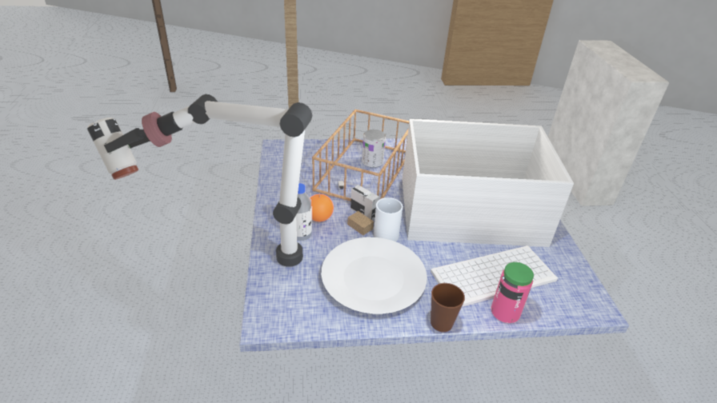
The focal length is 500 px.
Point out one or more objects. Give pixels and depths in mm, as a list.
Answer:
- cup (447, 298): 1150 mm
- can (373, 148): 1620 mm
- mug (388, 221): 1322 mm
- plate (374, 275): 1268 mm

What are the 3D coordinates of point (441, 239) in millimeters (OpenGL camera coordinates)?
(231, -106, -1384)

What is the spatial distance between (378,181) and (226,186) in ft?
5.148

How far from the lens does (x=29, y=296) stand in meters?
2.095

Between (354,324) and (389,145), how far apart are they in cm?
82.0

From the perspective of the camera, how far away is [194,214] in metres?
2.572

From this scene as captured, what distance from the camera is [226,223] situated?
8.298 feet

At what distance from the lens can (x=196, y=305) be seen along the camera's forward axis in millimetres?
2098

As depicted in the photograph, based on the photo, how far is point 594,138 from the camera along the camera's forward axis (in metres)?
2.653

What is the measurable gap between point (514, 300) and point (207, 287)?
1481mm

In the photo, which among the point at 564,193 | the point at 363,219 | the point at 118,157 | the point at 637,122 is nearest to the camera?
the point at 118,157

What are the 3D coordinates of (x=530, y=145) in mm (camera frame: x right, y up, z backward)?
(533, 172, -1532)

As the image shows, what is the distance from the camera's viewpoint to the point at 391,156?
149.6 cm

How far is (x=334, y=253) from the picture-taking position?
130.3 centimetres

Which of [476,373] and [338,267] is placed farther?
[476,373]

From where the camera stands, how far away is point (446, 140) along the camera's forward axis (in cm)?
152.6

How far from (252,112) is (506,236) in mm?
762

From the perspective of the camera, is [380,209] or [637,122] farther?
[637,122]
